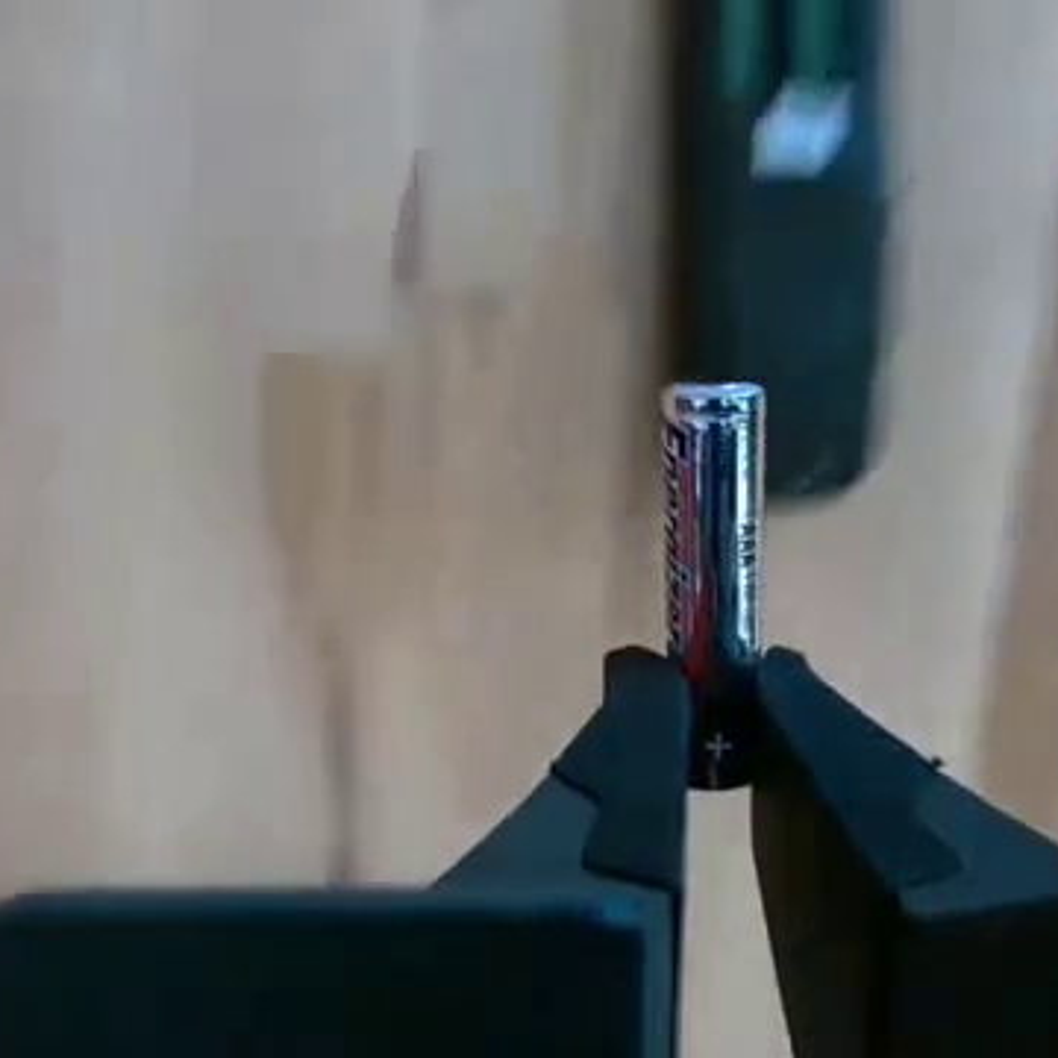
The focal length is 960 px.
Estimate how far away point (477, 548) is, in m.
0.18
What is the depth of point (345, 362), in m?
0.17
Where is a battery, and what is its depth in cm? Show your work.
Pixel: (715, 409)
Endpoints: (712, 383), (712, 789)
Size in pixels = 789 - 383 = 406 px
True size ≈ 4.1 cm
Distance from the camera = focal length × true size / size in pixels = 960 × 4.1 / 406 = 9.7 cm
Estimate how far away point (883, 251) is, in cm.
17.4
